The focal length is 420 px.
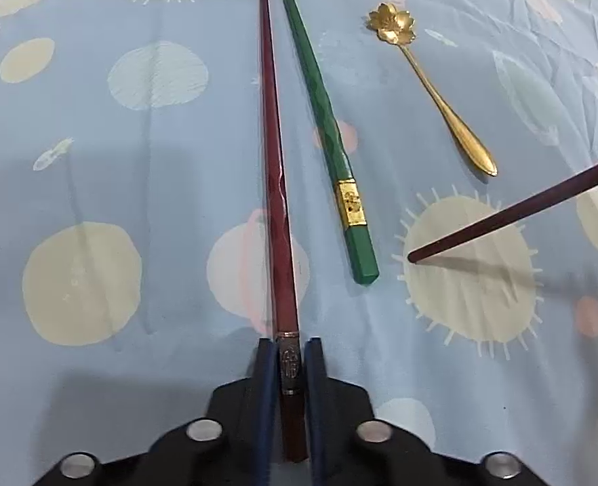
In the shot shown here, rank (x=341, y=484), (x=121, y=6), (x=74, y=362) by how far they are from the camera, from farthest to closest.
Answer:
(x=121, y=6) > (x=74, y=362) > (x=341, y=484)

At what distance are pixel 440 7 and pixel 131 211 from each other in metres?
0.232

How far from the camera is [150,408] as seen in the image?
114 mm

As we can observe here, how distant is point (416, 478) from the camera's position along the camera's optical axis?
0.211 ft

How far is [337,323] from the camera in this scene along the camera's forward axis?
0.135 m

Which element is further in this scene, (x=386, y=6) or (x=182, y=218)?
(x=386, y=6)

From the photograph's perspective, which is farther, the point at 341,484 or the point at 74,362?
the point at 74,362

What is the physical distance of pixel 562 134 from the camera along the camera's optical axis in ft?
0.646

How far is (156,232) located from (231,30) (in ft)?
0.395

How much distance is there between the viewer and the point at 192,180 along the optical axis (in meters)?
0.152

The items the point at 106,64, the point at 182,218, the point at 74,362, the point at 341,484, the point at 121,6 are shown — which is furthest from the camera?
the point at 121,6

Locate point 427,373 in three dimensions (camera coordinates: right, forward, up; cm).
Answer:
(4.3, 13.0, -4.3)

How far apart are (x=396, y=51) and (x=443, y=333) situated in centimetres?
15.1

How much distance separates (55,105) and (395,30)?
180 millimetres

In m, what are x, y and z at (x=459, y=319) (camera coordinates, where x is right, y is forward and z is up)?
(0.057, 0.140, -0.027)

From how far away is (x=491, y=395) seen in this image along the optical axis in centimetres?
12.9

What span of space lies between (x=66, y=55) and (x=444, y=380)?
22.6 centimetres

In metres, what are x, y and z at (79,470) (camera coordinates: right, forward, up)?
(-0.042, 0.063, -0.044)

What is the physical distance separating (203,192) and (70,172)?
5.6 cm

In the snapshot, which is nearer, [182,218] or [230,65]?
[182,218]

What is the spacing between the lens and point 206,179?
0.153 metres

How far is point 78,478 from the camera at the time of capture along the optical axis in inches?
2.42

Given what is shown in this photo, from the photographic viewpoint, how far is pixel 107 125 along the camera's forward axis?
15.9 centimetres
